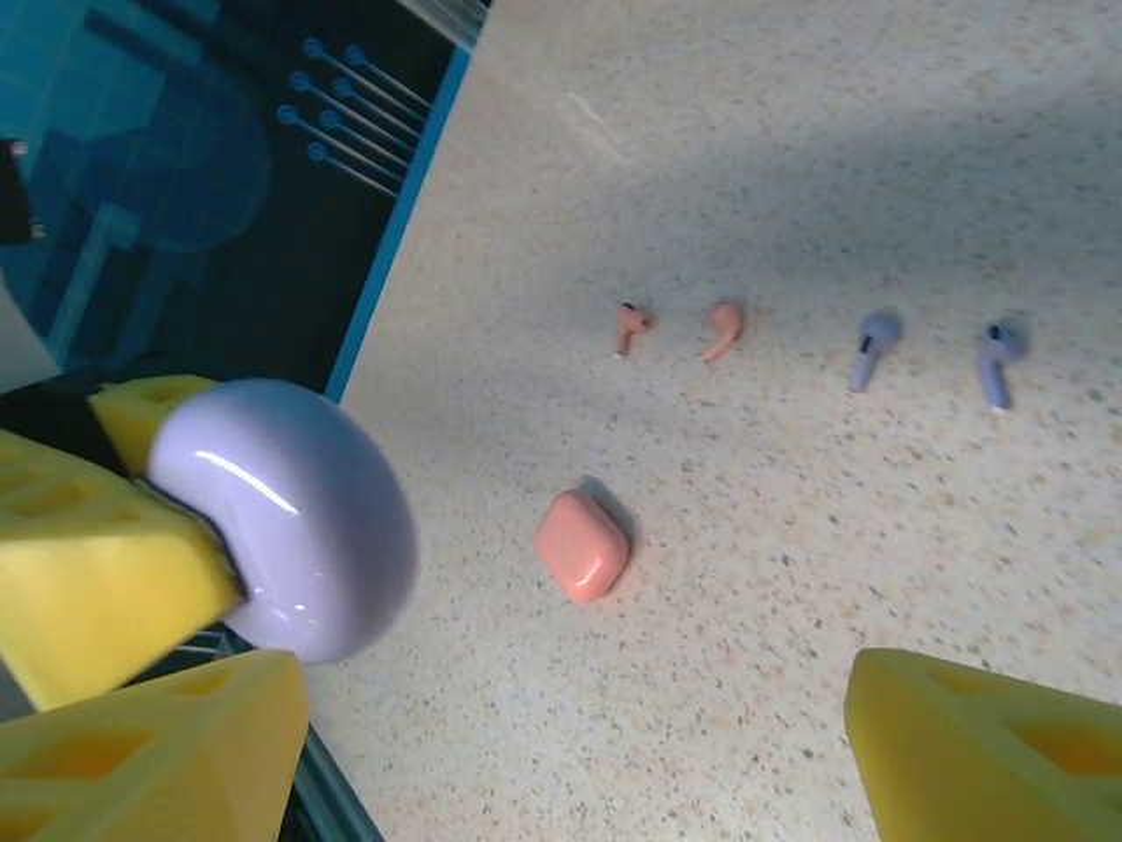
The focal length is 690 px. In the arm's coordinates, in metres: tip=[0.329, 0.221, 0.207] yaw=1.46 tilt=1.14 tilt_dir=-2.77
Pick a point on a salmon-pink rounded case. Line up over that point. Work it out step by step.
Salmon-pink rounded case: at (582, 546)
Where the gripper would land: (1012, 737)
Offset right in the image ~ -0.167 m
Offset up in the image ~ 0.097 m
Image right, in the arm's axes = (cos(yaw), sin(yaw)) = (cos(1.46), sin(1.46)) = (0.111, 0.994)
Image up, in the arm's axes = (-sin(yaw), cos(yaw)) = (-0.994, 0.111)
Move = offset right * image right + offset up * image up = -0.167 * (0.111, 0.994) + 0.097 * (-0.994, 0.111) = (-0.115, -0.155) m
Target = tip + move = (0.329, 0.221) + (-0.115, -0.155) = (0.214, 0.066) m
Distance to move = sqrt((-0.115)**2 + (-0.155)**2) = 0.193 m
Already lined up (within 0.02 m)? 0.193 >= 0.02, so no
